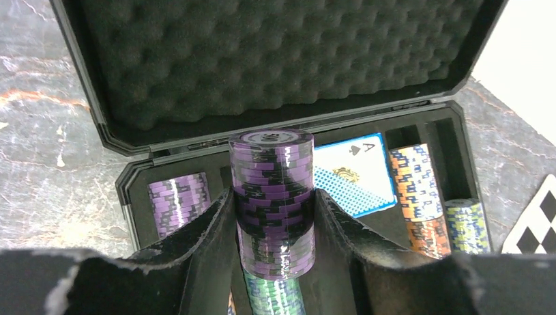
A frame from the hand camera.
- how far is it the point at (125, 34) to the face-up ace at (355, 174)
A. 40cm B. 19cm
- B
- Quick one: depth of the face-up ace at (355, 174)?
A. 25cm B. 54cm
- A
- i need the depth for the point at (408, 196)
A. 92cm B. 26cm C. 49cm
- B
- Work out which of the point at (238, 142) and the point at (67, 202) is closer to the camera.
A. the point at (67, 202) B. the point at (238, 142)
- B
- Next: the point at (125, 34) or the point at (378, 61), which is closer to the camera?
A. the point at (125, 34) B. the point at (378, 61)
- A
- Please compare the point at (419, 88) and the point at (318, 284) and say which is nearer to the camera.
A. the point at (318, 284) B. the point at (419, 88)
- A
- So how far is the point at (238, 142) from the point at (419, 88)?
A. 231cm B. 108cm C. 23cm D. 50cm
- C
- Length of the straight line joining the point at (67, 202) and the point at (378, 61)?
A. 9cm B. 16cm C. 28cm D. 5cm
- C
